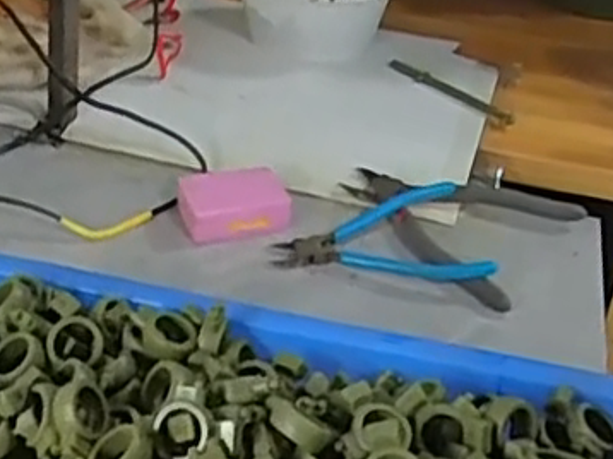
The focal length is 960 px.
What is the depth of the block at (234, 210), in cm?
71.8
